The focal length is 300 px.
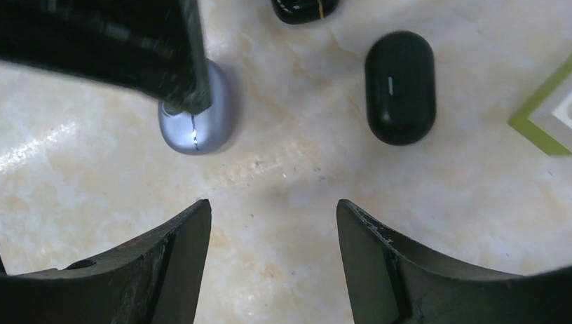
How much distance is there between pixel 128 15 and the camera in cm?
8.3

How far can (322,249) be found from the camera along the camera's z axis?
203 millimetres

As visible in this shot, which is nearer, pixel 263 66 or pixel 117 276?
pixel 117 276

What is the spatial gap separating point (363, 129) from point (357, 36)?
6.1 cm

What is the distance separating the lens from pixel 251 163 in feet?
0.69

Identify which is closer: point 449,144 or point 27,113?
point 449,144

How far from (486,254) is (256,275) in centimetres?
14.9

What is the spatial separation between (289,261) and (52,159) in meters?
0.20

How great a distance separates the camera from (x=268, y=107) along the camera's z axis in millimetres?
207

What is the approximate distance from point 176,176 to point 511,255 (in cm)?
22.5

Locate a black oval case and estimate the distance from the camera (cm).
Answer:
(400, 87), 17.2 cm

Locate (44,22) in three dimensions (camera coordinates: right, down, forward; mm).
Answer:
(-62, -36, 77)

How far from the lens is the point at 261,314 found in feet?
0.69

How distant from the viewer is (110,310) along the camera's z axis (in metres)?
0.06

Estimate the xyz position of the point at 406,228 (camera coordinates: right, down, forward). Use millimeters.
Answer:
(77, 43, 195)

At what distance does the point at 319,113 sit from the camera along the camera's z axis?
7.95 inches

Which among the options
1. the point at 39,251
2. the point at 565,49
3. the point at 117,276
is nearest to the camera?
the point at 117,276

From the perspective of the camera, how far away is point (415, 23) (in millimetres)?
193
